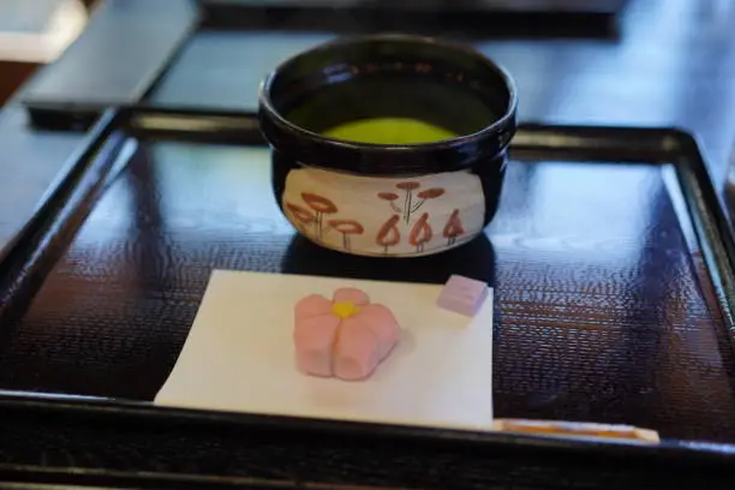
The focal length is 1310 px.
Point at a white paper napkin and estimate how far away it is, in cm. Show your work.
Position in the image: (275, 386)
Opposite edges: (184, 347), (491, 369)
Size in pixels = sqrt((491 - 184)**2 + (369 - 347)**2) = 308 px
Real size ~ 14.1 cm
Depth = focal length * real size / size in pixels = 1310 * 14.1 / 308 = 60.0 cm
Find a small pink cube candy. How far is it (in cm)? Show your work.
Position in the image: (462, 296)
Opposite edges: (436, 300), (486, 293)
Size in pixels = sqrt((486 - 436)**2 + (300 - 293)**2) = 50 px
Real size ~ 2.5 cm
Depth = focal length * real size / size in pixels = 1310 * 2.5 / 50 = 65.5 cm
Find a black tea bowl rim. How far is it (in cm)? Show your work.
Position in the image: (388, 154)
Opposite edges: (261, 123), (515, 125)
Size in pixels = sqrt((515 - 261)**2 + (125 - 123)**2) = 254 px
Real size ~ 12.1 cm
Depth = focal length * real size / size in pixels = 1310 * 12.1 / 254 = 62.4 cm
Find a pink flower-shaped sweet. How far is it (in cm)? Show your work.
Position in the image: (342, 334)
Opposite edges: (293, 336), (399, 332)
Size in pixels = sqrt((399 - 293)**2 + (336 - 332)**2) = 106 px
Real size ~ 4.8 cm
Depth = focal length * real size / size in pixels = 1310 * 4.8 / 106 = 59.3 cm
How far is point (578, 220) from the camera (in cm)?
70.4
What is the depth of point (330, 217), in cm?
64.1
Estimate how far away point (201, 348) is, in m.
0.606
